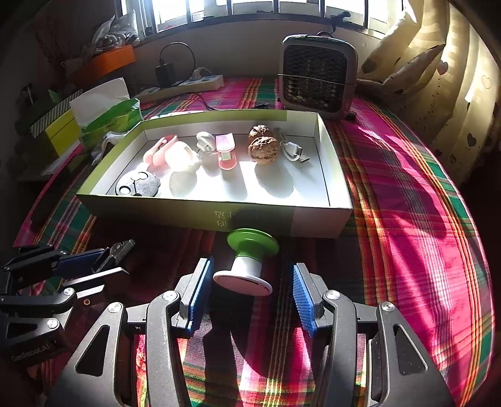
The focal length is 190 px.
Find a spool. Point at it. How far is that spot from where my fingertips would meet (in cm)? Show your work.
Where the fingertips would meet: pixel (250, 263), depth ≈ 12.9 cm
Spool: pixel (253, 245), depth ≈ 10.7 cm
Forward = object depth - fingertip depth = 10.7 - 12.9 = -2.2 cm
Right of the fingertips ≈ 0.1 cm
Down from the fingertips ≈ -1.7 cm
Total distance = √(forward² + right² + down²) = √((-2.2)² + 0.1² + (-1.7)²) = 2.8 cm
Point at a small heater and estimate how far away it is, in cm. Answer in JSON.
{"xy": [317, 74], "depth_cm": 20.7}
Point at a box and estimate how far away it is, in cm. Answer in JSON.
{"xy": [284, 197], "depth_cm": 16.1}
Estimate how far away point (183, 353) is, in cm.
8.9
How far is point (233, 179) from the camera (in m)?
0.18
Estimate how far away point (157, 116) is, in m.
0.32
